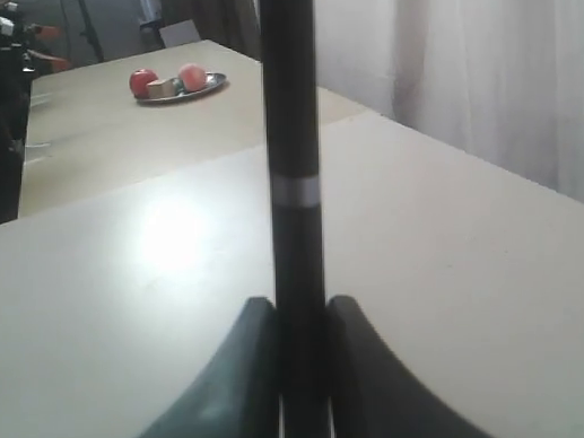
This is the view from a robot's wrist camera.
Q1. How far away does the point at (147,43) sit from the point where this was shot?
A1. Somewhere near 316.5 cm.

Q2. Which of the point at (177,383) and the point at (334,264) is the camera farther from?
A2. the point at (334,264)

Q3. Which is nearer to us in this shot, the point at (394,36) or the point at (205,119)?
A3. Pretty sure it's the point at (394,36).

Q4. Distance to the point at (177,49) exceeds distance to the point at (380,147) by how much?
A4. 149.9 cm more distance.

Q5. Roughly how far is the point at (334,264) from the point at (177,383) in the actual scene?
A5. That's roughly 23.0 cm.

